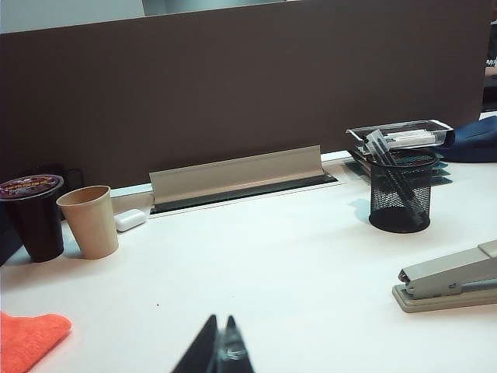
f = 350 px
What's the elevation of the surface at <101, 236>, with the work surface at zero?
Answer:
35 mm
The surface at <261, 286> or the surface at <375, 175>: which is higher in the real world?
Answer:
the surface at <375, 175>
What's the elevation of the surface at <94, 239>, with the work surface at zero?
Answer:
33 mm
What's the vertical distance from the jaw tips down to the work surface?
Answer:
191 mm
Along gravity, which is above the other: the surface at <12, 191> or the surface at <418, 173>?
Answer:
the surface at <12, 191>
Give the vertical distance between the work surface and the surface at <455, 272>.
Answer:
36 mm
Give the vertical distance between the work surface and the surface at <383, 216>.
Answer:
18 mm
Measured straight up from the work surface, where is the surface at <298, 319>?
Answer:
0 mm
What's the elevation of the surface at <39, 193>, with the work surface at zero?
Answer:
109 mm
